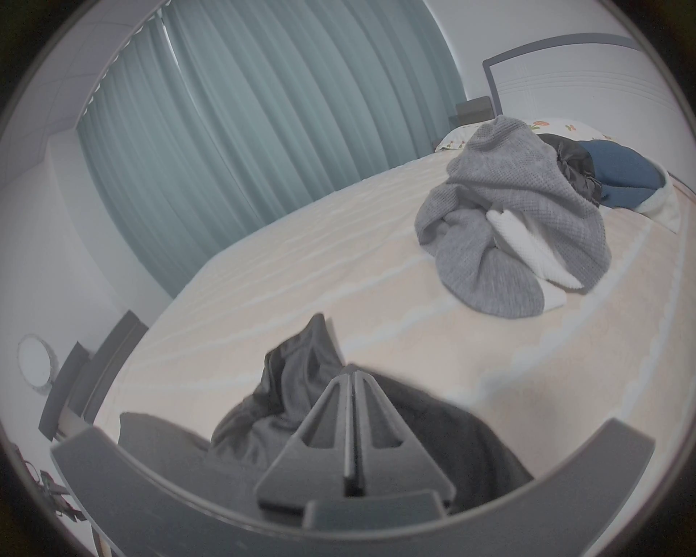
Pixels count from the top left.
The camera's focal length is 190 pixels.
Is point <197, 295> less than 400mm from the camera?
Nope
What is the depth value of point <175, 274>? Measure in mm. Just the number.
1642
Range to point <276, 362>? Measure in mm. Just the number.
156
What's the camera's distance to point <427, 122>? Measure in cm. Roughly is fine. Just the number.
100
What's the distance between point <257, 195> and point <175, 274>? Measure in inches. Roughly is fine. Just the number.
57
